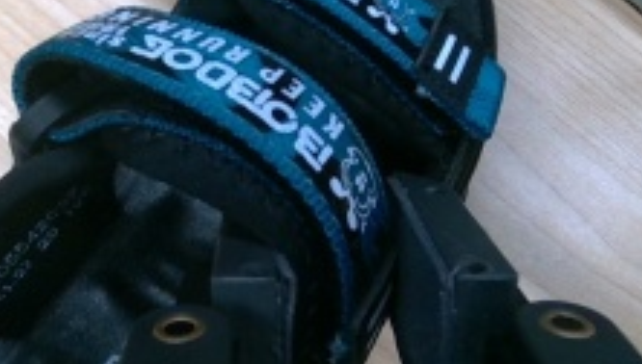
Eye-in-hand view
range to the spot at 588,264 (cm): 17.5
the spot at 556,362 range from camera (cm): 6.6
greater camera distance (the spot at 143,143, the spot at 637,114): spot at 637,114
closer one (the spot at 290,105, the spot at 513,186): spot at 290,105
